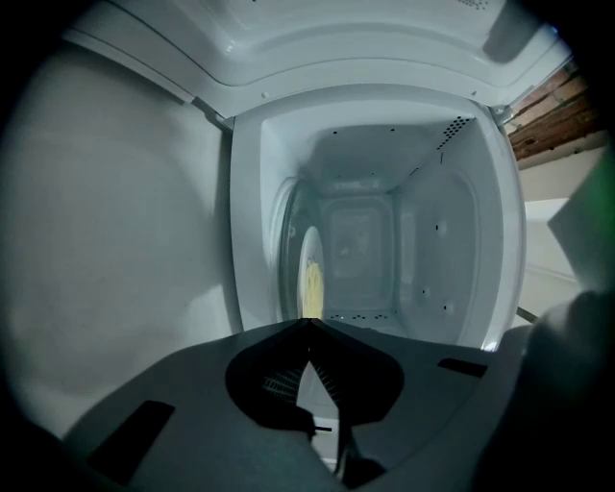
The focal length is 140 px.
**depth from camera for the spot at pixel (420, 138)
[centimetres] Roughly is fine.**
11 cm

**Between the spot at pixel (356, 226) and the spot at pixel (367, 283), how far is it? [centimetres] Roughly is fine.**
14 cm

**How much more distant than the spot at pixel (248, 282) is the spot at pixel (376, 199)? [centimetres] Roughly is fine.**
20 cm

**The spot at pixel (367, 283) — depth? [centimetres] Roughly is fine.**
32 cm

**Estimate depth: the spot at pixel (240, 165). [centimetres] Roughly is fine.**
9 cm

**What is the direct line distance between the spot at pixel (325, 216) and the spot at pixel (420, 138)? [centimetres] Roughly is fine.**
24 cm

